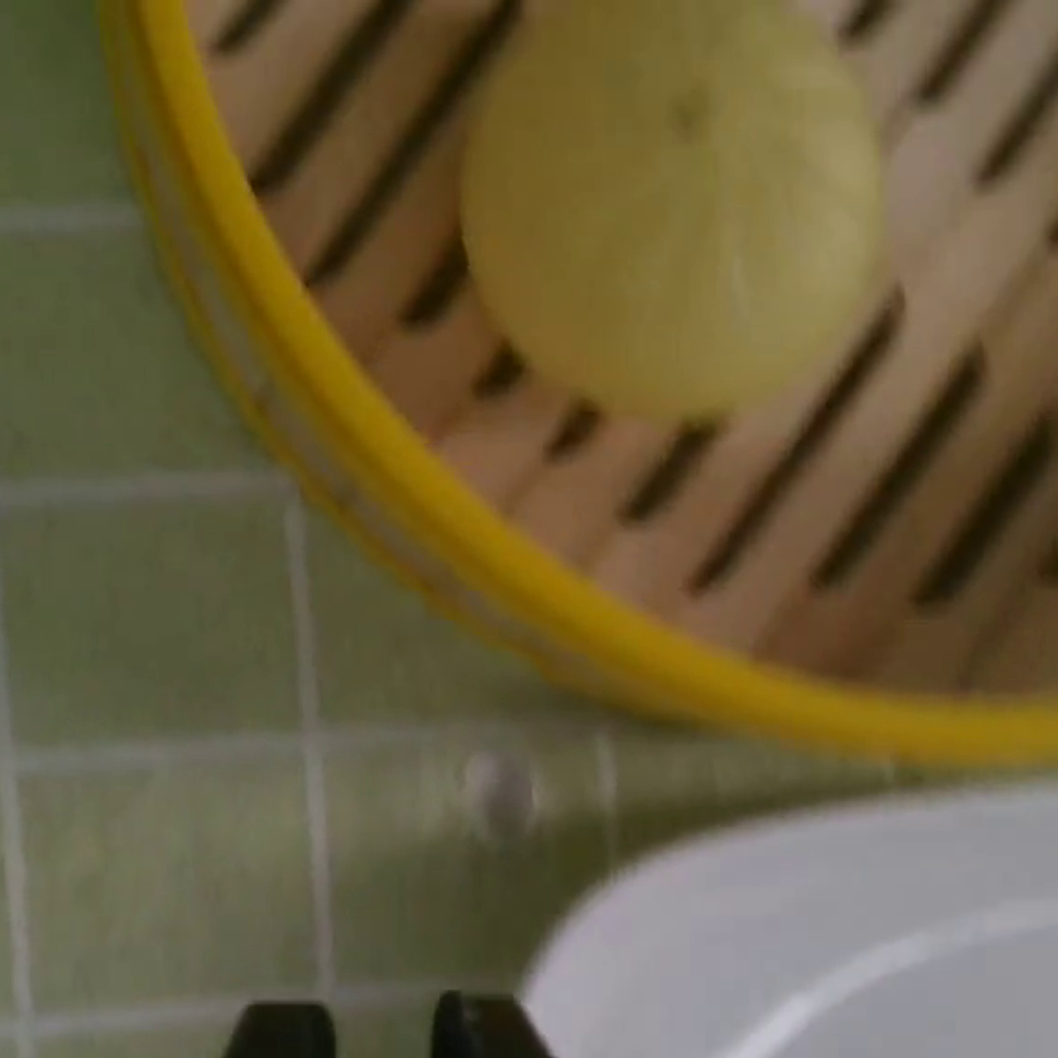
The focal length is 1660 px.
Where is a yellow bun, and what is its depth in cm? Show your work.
Location: (673, 205)
Edges: (460, 215), (885, 215)
Apparent span = 885 − 460 = 425 px
Actual span ≈ 5.6 cm
Depth = focal length × actual span ÷ apparent span = 1660 × 5.6 ÷ 425 = 21.9 cm
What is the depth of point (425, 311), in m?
0.248
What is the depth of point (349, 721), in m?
0.274
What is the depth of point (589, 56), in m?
0.215
